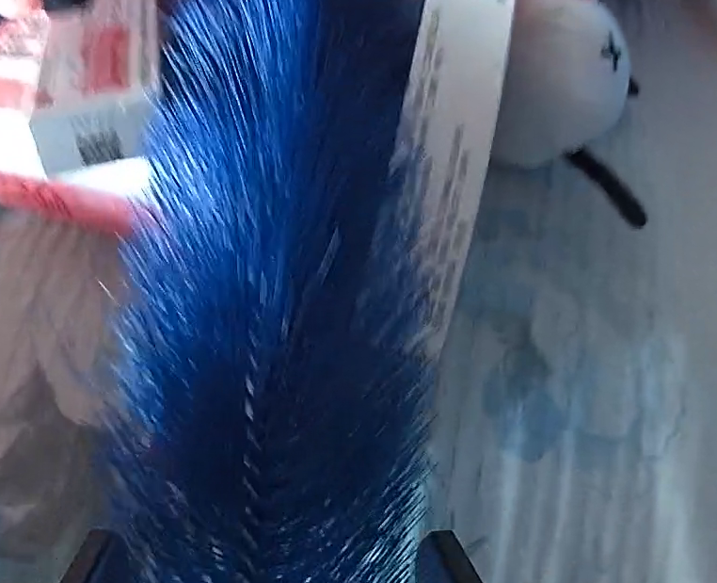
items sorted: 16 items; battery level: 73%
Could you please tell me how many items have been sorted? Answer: 16 items
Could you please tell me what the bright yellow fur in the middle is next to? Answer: The fur is blue, not yellow; it's next to a white tag.
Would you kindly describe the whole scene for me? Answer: A furry object with a white printed tag beside it fills the middle of the view, close to the camera. At the upper right is a rounded white item with a dark stitched cross and a thin dark limb, and at the upper left are some red and white items, including a box. The surface underneath is pale with bluish patches, and the dark tips of the gripper show at the bottom edge.
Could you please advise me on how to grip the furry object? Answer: Gently, as it looks soft.
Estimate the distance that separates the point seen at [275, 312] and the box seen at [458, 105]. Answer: Around 63 mm.
